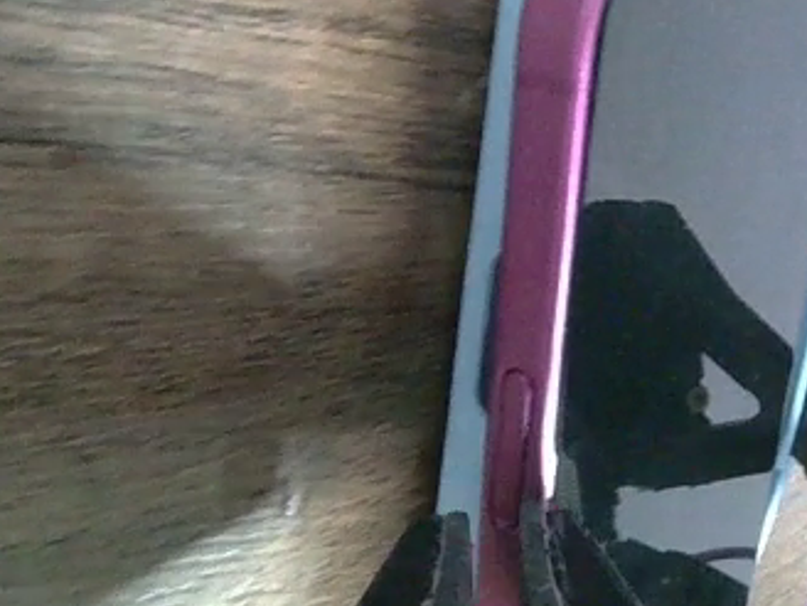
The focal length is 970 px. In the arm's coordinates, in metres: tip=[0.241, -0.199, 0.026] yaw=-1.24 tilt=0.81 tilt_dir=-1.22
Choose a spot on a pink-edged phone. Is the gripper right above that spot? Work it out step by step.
Pink-edged phone: at (702, 38)
Spot straight below the gripper: (477, 556)
Gap right in the picture ≈ 0.036 m
Gap up in the picture ≈ 0.046 m
Picture right, in the arm's axes = (cos(yaw), sin(yaw)) = (cos(-1.24), sin(-1.24)) = (0.325, -0.946)
Picture up, in the arm's axes = (-sin(yaw), cos(yaw)) = (0.946, 0.325)
Move = gap right · picture right + gap up · picture up = 0.036 · (0.325, -0.946) + 0.046 · (0.946, 0.325) = (0.055, -0.019) m
Goal = tip + move = (0.241, -0.199) + (0.055, -0.019) = (0.296, -0.218) m
Distance to move = √(0.055² + (-0.019)²) = 0.058 m
Lined up (within 0.02 m)? 0.058 ≥ 0.02, so no
